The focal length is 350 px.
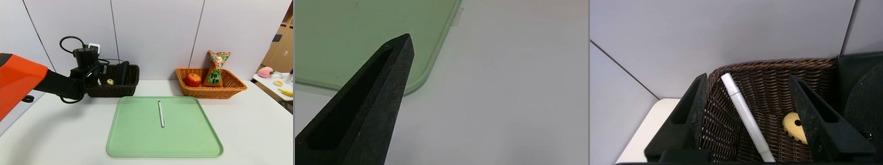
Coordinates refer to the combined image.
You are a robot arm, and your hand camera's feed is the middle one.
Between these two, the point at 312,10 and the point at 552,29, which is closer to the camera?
the point at 552,29

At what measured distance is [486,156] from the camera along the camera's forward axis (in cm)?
26.4

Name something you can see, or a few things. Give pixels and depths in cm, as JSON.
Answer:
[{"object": "bare desk", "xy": [570, 79], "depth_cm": 30.8}]

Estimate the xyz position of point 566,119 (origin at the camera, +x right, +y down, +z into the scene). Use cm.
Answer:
(10.5, 3.2, 28.0)

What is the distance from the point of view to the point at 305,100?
0.310 meters

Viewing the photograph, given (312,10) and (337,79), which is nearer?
(337,79)

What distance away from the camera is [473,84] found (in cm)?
31.0

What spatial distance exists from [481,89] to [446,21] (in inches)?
3.67

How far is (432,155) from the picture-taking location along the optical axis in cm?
26.9

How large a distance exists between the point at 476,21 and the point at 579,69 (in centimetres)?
12.0

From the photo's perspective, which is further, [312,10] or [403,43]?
[312,10]

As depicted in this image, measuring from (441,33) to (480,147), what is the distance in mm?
130

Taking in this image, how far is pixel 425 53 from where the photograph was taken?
0.334 metres

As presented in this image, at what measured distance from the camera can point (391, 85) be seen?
11.3cm

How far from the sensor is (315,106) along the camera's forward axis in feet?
1.001

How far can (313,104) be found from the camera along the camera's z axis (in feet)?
1.007

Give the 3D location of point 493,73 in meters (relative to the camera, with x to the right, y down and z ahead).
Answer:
(0.048, -0.008, 0.317)

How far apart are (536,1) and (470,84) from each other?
0.147 metres
